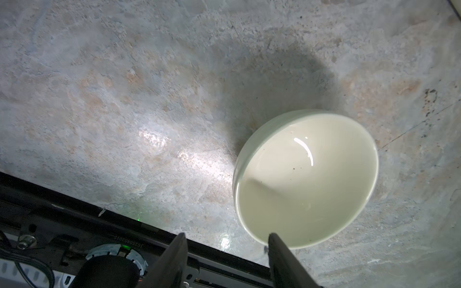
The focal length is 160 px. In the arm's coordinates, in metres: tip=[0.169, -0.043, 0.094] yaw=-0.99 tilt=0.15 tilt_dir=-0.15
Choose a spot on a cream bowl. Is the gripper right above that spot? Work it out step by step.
Cream bowl: pixel (306, 179)
Where the gripper would land: (216, 167)
Error right in the picture: about 0.097 m
Error up in the picture: about -0.011 m
Picture right, in the arm's axes = (cos(yaw), sin(yaw)) = (cos(-0.99), sin(-0.99)) = (0.549, -0.836)
Picture up, in the arm's axes = (-sin(yaw), cos(yaw)) = (0.836, 0.549)
Move = error right * picture right + error up * picture up = 0.097 * (0.549, -0.836) + (-0.011) * (0.836, 0.549) = (0.044, -0.087) m
Goal = tip + move = (0.169, -0.043) + (0.044, -0.087) = (0.213, -0.130) m
Distance to move = sqrt(0.044^2 + (-0.087)^2) = 0.097 m
Lined up (within 0.02 m)? 0.097 >= 0.02, so no
